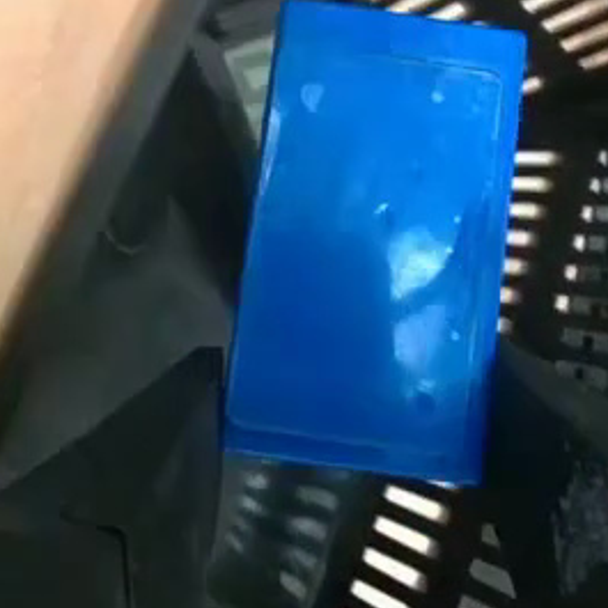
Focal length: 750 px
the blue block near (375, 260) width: 0.034 m
